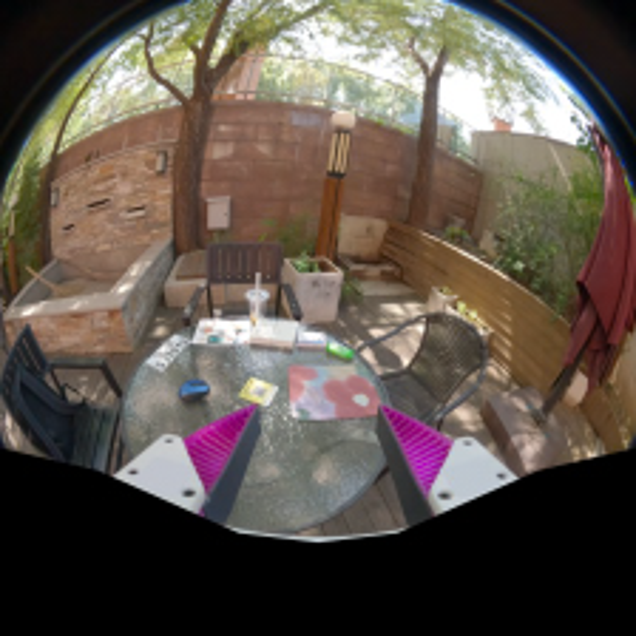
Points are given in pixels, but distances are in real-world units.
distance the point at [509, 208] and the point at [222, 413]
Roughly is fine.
4.7 m
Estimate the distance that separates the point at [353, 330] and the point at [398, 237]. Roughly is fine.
2.0 m
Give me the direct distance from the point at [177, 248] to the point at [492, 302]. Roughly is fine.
3.9 m
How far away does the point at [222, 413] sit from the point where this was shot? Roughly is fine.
0.6 m
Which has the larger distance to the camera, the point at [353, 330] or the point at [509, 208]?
The point at [509, 208]
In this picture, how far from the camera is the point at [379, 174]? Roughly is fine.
3.5 m
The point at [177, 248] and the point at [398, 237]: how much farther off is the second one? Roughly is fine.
0.7 m
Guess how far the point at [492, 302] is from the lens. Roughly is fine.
2.1 m
